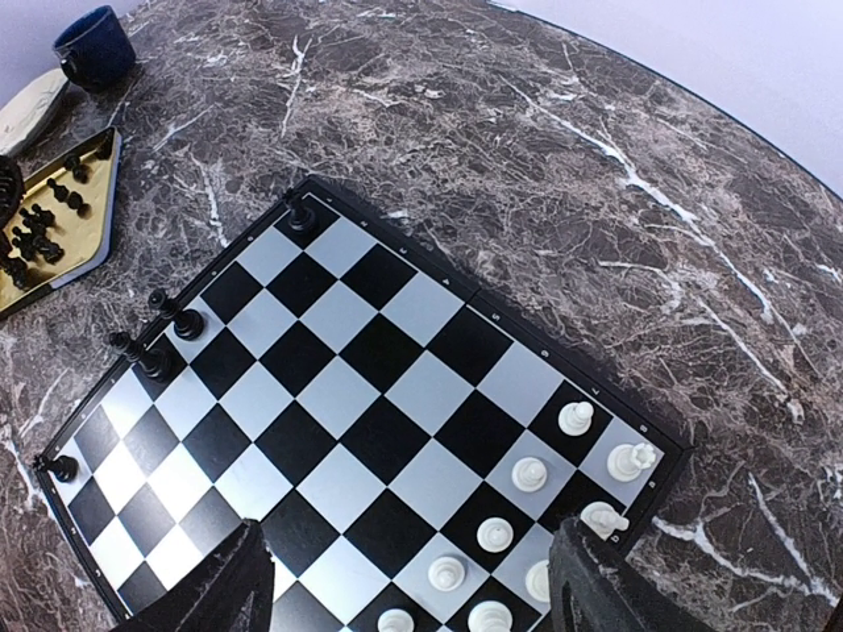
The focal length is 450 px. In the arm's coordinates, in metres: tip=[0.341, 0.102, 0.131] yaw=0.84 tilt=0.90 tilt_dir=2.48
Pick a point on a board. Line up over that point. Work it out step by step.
Board: at (356, 404)
Spot straight below the gripper: (431, 534)
Offset right in the image: about -0.036 m
Offset up in the image: about 0.062 m
Image right, in the arm's axes = (cos(yaw), sin(yaw)) = (cos(0.84), sin(0.84)) = (0.667, 0.745)
Image up, in the arm's axes = (-sin(yaw), cos(yaw)) = (-0.745, 0.667)
Move = offset right * image right + offset up * image up = -0.036 * (0.667, 0.745) + 0.062 * (-0.745, 0.667) = (-0.070, 0.015) m
Target = tip + move = (0.341, 0.102) + (-0.070, 0.015) = (0.271, 0.117) m
Length of the move = sqrt((-0.070)^2 + 0.015^2) = 0.072 m
Lined up before moving (within 0.02 m)? 0.072 >= 0.02, so no
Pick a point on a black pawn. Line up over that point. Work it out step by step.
Black pawn: at (189, 323)
Spot straight below the gripper: (431, 534)
Offset right in the image: about -0.136 m
Offset up in the image: about 0.107 m
Image right, in the arm's axes = (cos(yaw), sin(yaw)) = (cos(0.84), sin(0.84)) = (0.667, 0.745)
Image up, in the arm's axes = (-sin(yaw), cos(yaw)) = (-0.745, 0.667)
Move = offset right * image right + offset up * image up = -0.136 * (0.667, 0.745) + 0.107 * (-0.745, 0.667) = (-0.170, -0.030) m
Target = tip + move = (0.341, 0.102) + (-0.170, -0.030) = (0.171, 0.072) m
Length of the move = sqrt((-0.170)^2 + (-0.030)^2) = 0.173 m
Lined up before moving (within 0.02 m)? 0.173 >= 0.02, so no
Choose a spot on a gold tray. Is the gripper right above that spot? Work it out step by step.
Gold tray: at (83, 236)
Spot straight below the gripper: (431, 534)
Offset right in the image: about -0.295 m
Offset up in the image: about 0.207 m
Image right, in the arm's axes = (cos(yaw), sin(yaw)) = (cos(0.84), sin(0.84)) = (0.667, 0.745)
Image up, in the arm's axes = (-sin(yaw), cos(yaw)) = (-0.745, 0.667)
Move = offset right * image right + offset up * image up = -0.295 * (0.667, 0.745) + 0.207 * (-0.745, 0.667) = (-0.351, -0.082) m
Target = tip + move = (0.341, 0.102) + (-0.351, -0.082) = (-0.010, 0.020) m
Length of the move = sqrt((-0.351)^2 + (-0.082)^2) = 0.360 m
Lined up (within 0.02 m)? 0.360 >= 0.02, so no
